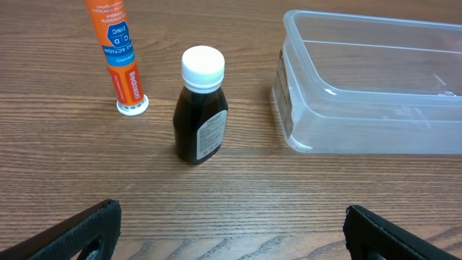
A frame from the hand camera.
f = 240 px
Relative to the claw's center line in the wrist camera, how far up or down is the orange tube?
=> The orange tube is 4.7 cm up.
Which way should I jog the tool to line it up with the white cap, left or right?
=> It's left for the white cap.
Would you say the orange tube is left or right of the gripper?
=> For the orange tube, it's left.
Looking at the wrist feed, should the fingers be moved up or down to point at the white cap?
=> Up.
